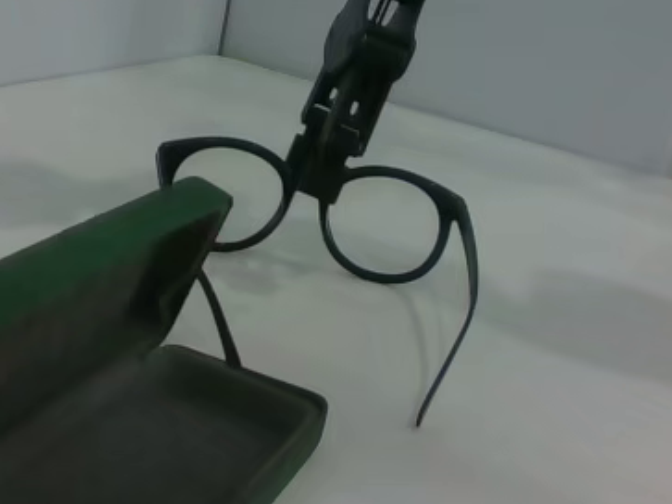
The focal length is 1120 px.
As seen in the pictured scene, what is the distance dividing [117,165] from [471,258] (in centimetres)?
21.7

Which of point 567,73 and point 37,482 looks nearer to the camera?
point 37,482

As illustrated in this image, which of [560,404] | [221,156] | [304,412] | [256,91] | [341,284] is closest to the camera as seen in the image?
[304,412]

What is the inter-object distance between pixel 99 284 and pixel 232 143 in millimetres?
227

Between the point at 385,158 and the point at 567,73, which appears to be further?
the point at 567,73

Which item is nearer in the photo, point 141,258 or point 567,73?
point 141,258

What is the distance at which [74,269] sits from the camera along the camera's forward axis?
0.930ft

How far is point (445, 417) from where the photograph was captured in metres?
0.425

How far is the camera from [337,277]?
1.765ft

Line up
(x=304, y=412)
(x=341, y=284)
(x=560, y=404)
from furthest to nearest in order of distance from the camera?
(x=341, y=284) > (x=560, y=404) > (x=304, y=412)

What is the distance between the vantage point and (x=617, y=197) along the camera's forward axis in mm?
793

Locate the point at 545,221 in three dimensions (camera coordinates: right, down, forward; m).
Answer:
(0.126, -0.019, 0.698)

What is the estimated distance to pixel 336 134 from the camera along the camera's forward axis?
484mm

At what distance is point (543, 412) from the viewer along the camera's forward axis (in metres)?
0.448

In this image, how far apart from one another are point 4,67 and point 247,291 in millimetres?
319

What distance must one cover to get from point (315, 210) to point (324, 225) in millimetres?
94

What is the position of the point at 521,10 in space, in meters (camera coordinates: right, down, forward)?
(0.141, -0.186, 0.886)

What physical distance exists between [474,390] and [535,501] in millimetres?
76

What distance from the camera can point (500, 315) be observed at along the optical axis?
535mm

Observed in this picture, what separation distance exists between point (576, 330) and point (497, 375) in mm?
81

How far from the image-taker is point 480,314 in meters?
0.533

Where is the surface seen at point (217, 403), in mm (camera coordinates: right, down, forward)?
(-39, 51, 375)

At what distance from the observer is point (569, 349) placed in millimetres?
515
